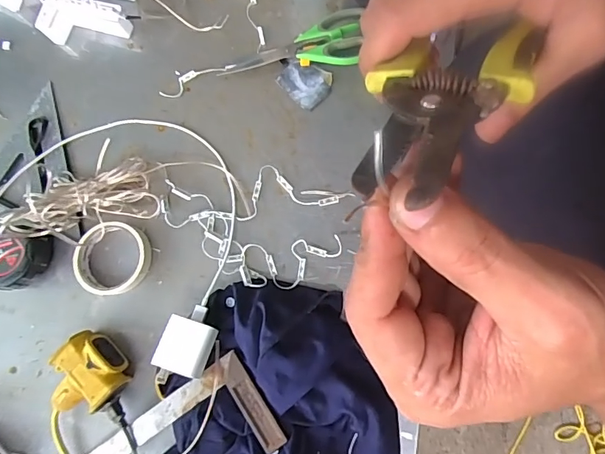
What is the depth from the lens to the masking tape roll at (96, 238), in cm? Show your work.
Edge pixels: (72, 259), (152, 259)
Physical size across the line of sight ~ 10.1 cm
Size in the image = 152 - 72 = 80 px
Focal length ~ 440 px
Distance from the camera = focal length * physical size / size in the image = 440 * 10.1 / 80 = 55.5 cm
